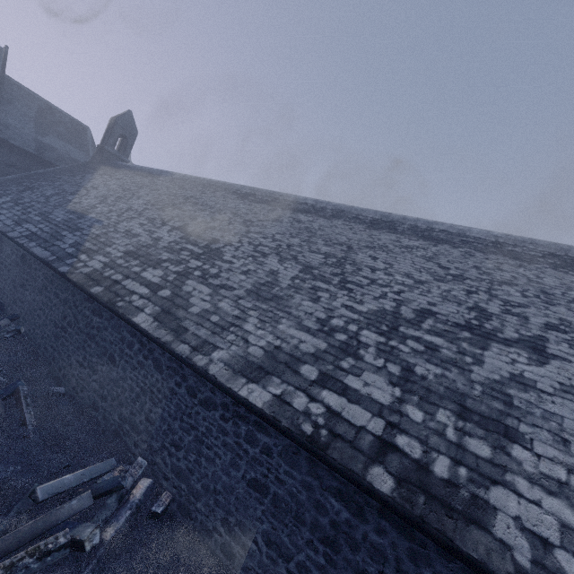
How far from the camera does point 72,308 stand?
8.32 meters

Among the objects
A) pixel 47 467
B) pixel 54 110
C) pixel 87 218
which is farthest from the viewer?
pixel 54 110

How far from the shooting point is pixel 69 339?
26.5 feet

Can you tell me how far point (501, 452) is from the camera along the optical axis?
399 centimetres

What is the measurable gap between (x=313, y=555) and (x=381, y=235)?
880 cm

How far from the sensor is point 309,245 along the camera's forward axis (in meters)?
9.66

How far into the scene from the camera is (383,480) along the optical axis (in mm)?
3779

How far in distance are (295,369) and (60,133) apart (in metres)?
28.7

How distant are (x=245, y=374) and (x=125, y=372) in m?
3.37

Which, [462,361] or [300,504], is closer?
[300,504]

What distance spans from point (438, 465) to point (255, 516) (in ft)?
9.59

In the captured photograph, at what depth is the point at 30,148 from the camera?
66.2 feet

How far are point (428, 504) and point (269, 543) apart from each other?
98.9 inches

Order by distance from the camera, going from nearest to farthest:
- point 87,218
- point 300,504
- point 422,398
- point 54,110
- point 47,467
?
point 300,504
point 422,398
point 47,467
point 87,218
point 54,110

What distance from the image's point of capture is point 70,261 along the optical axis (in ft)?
30.0

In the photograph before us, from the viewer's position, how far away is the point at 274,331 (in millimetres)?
6176

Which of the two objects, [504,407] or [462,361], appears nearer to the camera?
[504,407]

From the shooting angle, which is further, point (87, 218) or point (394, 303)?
point (87, 218)

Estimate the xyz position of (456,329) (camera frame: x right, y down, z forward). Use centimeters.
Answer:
(355, 89, 600)

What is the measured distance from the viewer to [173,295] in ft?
24.2

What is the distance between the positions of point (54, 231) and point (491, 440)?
14.6m

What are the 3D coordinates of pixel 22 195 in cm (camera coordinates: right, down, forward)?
(-1432, -498, 1556)

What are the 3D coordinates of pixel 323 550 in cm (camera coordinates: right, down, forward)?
(51, 370, 403)
